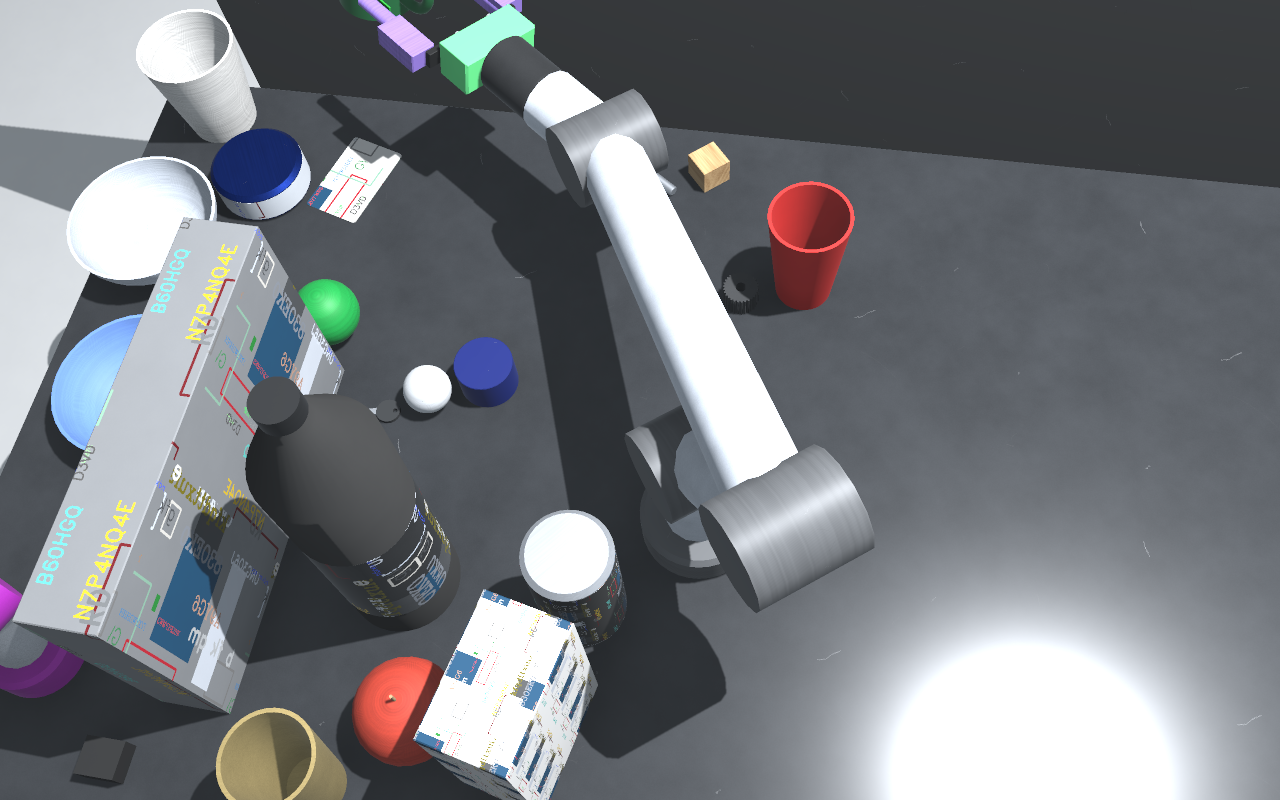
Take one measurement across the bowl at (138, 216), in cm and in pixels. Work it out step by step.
Real size ≈ 13.2 cm
Endpoints: (87, 269), (191, 164)
Size in pixels = √((191 − 87)² + (269 − 164)²) = 148 px
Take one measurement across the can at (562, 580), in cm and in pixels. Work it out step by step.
Real size ≈ 6.3 cm
Endpoints: (529, 589), (619, 567)
Size in pixels = √((619 − 529)² + (589 − 567)²) = 93 px
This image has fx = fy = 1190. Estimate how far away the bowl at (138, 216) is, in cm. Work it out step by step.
Distance = focal length × real size / size in pixels = 1190 × 13.2 / 148 = 106.1 cm
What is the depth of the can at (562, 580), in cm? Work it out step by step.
Distance = focal length × real size / size in pixels = 1190 × 6.3 / 93 = 80.6 cm
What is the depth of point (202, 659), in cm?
84.4
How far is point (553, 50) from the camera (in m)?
1.249
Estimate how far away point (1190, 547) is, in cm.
91.3
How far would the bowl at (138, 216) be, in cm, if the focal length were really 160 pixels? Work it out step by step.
Distance = focal length × real size / size in pixels = 160 × 13.2 / 148 = 14.3 cm
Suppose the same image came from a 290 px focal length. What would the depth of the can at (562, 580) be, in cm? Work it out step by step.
Distance = focal length × real size / size in pixels = 290 × 6.3 / 93 = 19.6 cm
